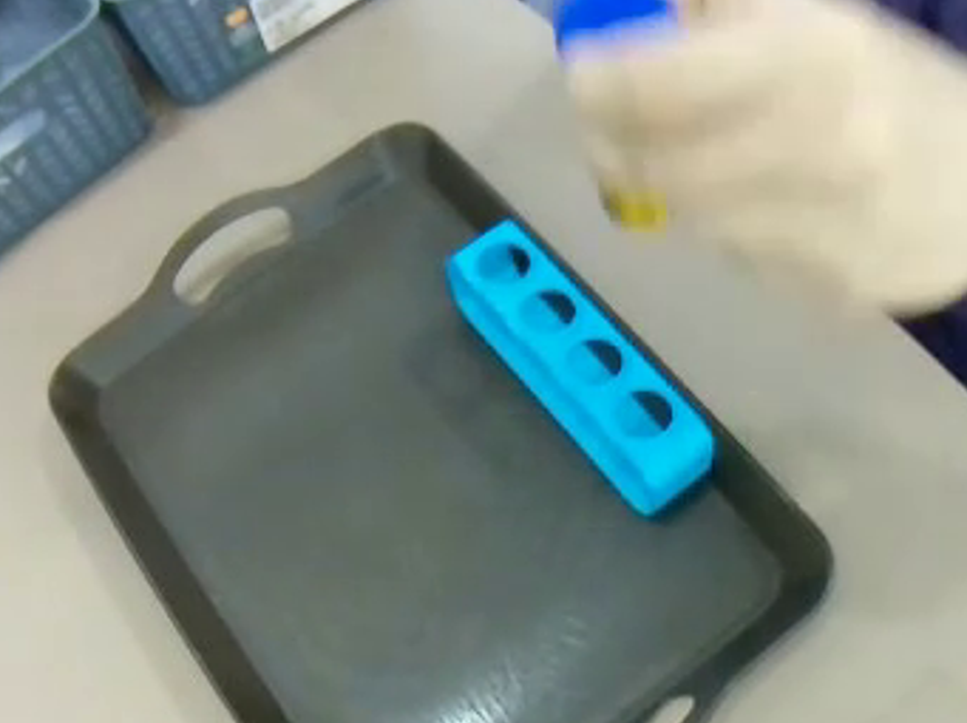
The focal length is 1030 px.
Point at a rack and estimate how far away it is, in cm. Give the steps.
Position in the image: (577, 364)
Opposite edges: (472, 238), (691, 491)
Size in pixels = √((691 − 472)² + (491 − 238)²) = 335 px
True size ≈ 17.8 cm
Distance from the camera = focal length × true size ÷ size in pixels = 1030 × 17.8 ÷ 335 = 54.7 cm
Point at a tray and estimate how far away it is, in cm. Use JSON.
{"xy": [378, 568], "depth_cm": 53.7}
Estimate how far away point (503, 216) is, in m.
0.578
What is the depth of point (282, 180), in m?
0.638
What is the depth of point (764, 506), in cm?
51.5
